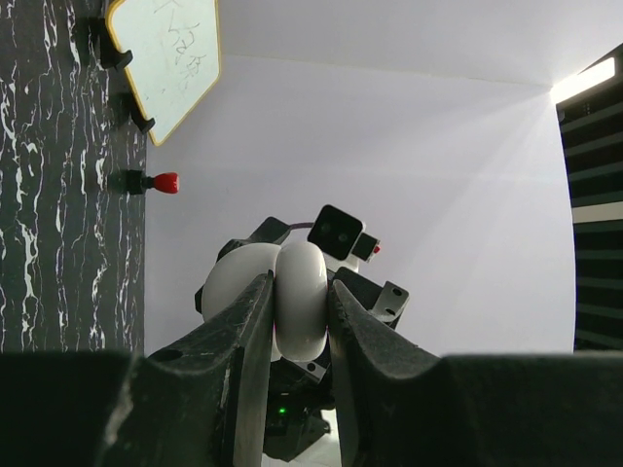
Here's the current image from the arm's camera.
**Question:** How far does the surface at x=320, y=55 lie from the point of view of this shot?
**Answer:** Roughly 83 cm

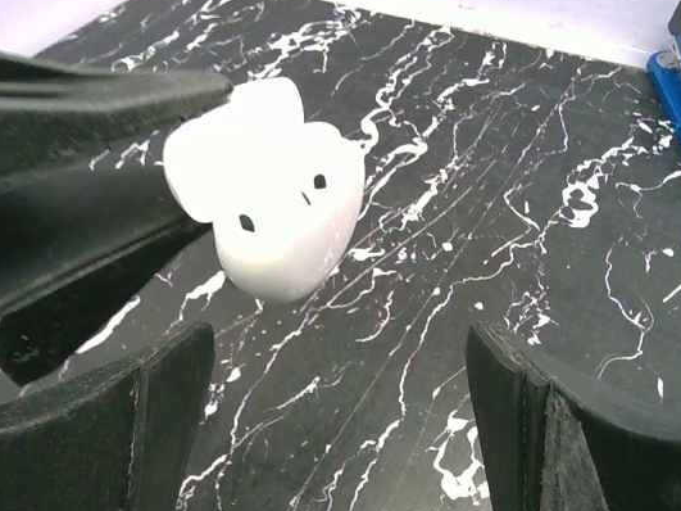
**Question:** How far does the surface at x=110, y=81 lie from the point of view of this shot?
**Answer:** Roughly 12 cm

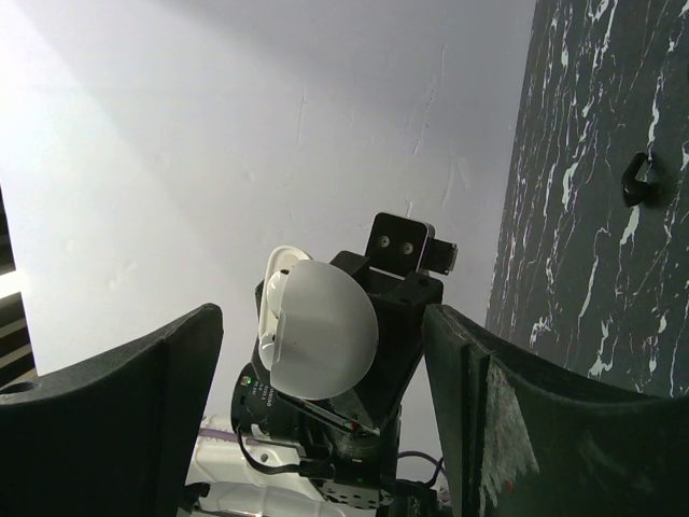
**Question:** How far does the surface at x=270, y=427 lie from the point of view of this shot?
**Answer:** Roughly 29 cm

